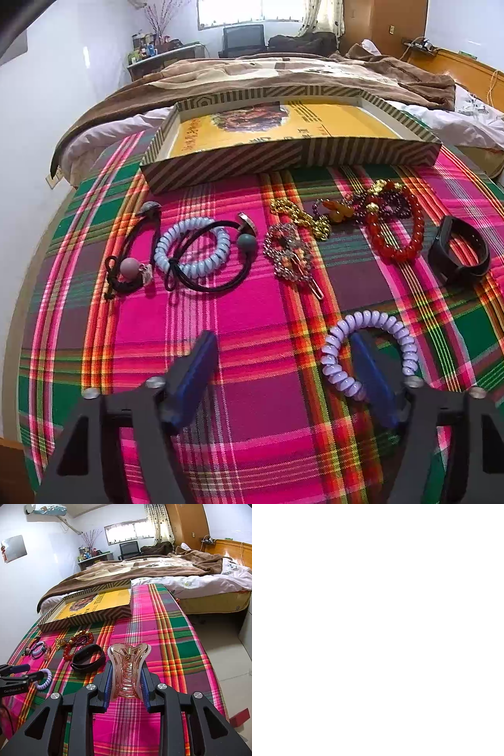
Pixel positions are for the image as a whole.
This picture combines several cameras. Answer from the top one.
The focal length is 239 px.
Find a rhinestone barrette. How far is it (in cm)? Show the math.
Position in the image: (290, 254)
Edge pixels: (274, 274), (311, 255)
Apparent size = √((311 - 274)² + (274 - 255)²) = 42 px
Physical size ≈ 2.5 cm
Depth = focal length · physical size / apparent size = 239 · 2.5 / 42 = 14.2 cm
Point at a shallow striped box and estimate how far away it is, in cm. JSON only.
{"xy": [288, 155], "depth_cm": 19.8}
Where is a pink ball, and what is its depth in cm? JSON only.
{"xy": [127, 264], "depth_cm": 13.7}
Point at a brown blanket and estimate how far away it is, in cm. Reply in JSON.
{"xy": [288, 74], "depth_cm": 69.1}
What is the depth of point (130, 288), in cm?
13.8
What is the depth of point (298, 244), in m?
0.144
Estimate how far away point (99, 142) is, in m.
0.456
